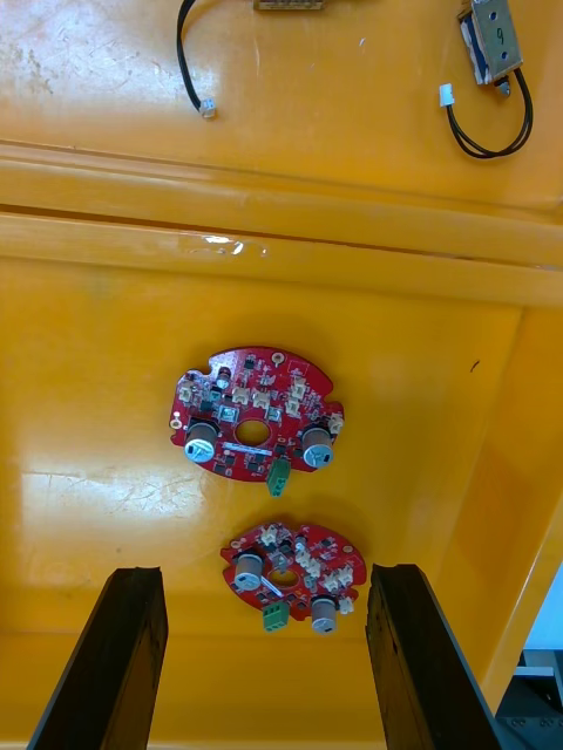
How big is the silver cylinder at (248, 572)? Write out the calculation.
True size ≈ 2.1 cm
Opposite edges: (248, 553), (248, 590)
Size in the image = 590 − 553 = 37 px
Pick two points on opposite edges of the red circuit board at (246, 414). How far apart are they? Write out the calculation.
True size ≈ 9.3 cm
Opposite edges: (171, 414), (343, 414)
Size in the image = 343 − 171 = 172 px
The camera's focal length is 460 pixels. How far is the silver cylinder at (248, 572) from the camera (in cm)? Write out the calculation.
Depth = focal length × true size ÷ size in the image = 460 × 2.1 ÷ 37 = 26.1 cm
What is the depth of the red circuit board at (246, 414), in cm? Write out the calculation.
Depth = focal length × true size ÷ size in the image = 460 × 9.3 ÷ 172 = 24.9 cm
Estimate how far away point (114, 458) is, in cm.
26.7
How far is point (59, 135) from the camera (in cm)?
20.4
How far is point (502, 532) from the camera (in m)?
0.254
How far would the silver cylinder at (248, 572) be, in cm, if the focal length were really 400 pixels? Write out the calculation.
Depth = focal length × true size ÷ size in the image = 400 × 2.1 ÷ 37 = 22.7 cm
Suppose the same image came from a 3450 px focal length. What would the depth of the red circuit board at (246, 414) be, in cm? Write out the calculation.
Depth = focal length × true size ÷ size in the image = 3450 × 9.3 ÷ 172 = 186.5 cm
